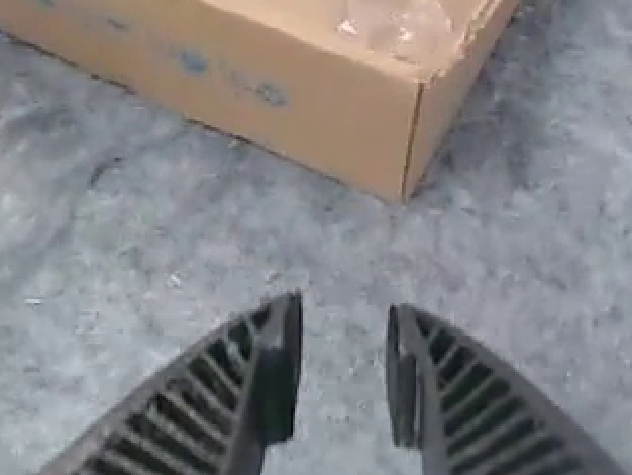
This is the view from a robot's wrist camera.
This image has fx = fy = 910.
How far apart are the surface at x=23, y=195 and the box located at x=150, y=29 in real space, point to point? 6.0 centimetres
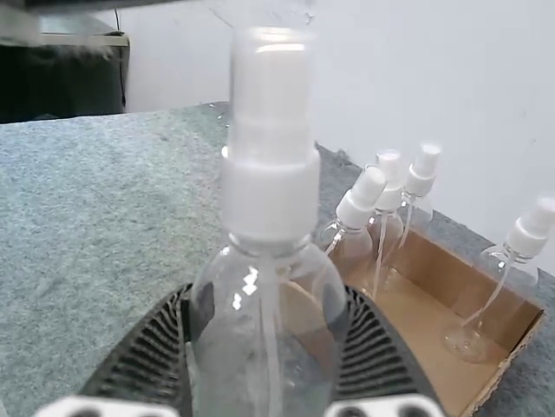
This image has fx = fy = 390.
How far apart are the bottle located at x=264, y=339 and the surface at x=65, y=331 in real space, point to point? 29.3 centimetres
